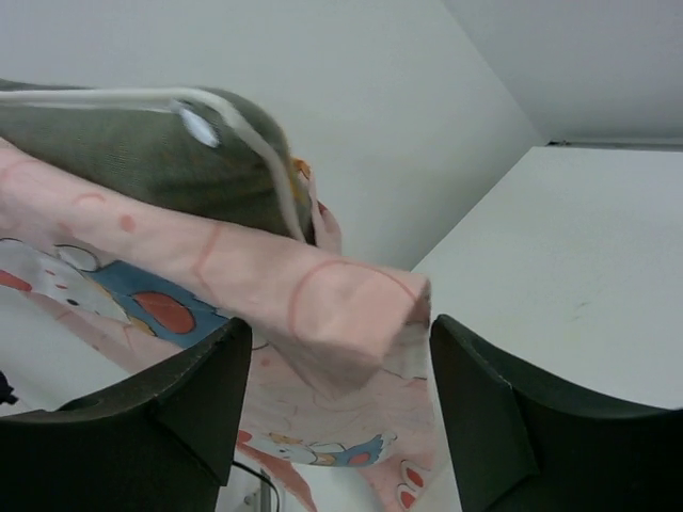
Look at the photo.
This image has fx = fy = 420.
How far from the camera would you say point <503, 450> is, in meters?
~0.082 meters
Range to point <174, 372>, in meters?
~0.092 meters
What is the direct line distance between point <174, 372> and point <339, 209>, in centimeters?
~70.5 centimeters
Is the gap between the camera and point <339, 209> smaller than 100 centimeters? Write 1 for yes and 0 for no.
1
